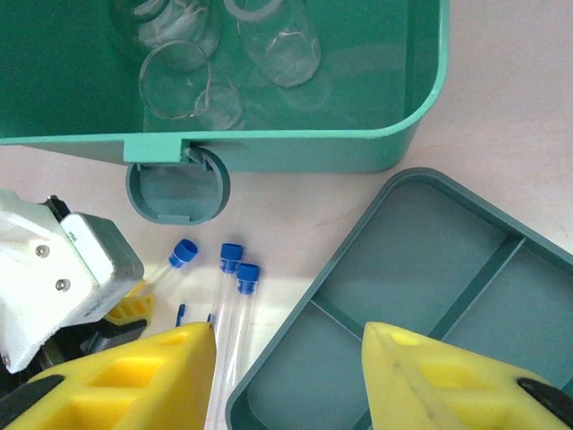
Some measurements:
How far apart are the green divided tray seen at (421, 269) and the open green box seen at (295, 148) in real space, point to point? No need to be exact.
Approx. 13 cm.
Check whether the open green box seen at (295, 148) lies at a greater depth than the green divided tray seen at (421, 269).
No.
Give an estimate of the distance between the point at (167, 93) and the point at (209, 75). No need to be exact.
Approx. 4 cm.
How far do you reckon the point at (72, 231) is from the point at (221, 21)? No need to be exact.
Approx. 19 cm.
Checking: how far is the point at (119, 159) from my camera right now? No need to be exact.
Approx. 20 cm.
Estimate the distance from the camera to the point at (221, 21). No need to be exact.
Approx. 27 cm.
